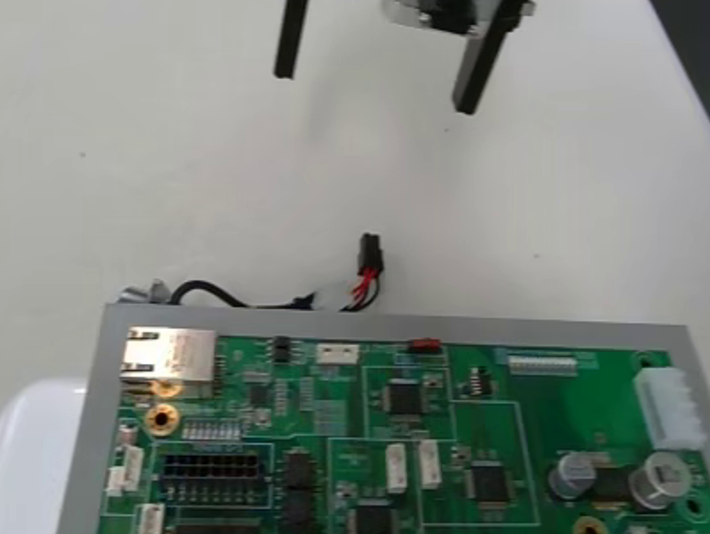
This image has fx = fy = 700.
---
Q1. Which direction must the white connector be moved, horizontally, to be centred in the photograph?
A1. Left

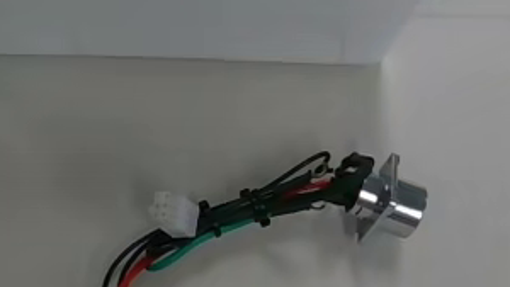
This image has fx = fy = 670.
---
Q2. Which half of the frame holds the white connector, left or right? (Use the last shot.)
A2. Left

